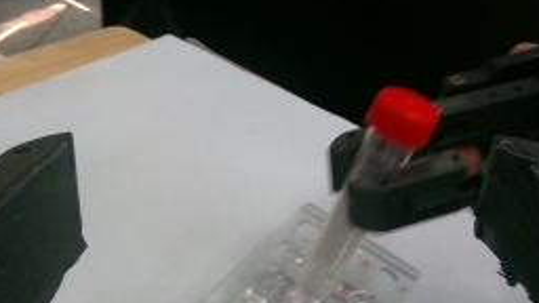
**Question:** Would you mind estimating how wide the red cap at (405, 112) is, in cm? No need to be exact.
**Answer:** ~2 cm

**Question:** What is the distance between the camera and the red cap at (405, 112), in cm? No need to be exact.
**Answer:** ~14 cm

